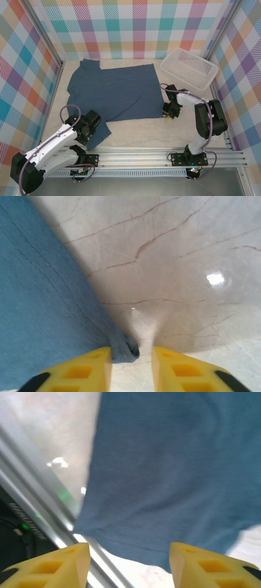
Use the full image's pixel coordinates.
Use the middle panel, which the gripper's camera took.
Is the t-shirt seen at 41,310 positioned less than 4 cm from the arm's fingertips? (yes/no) No.
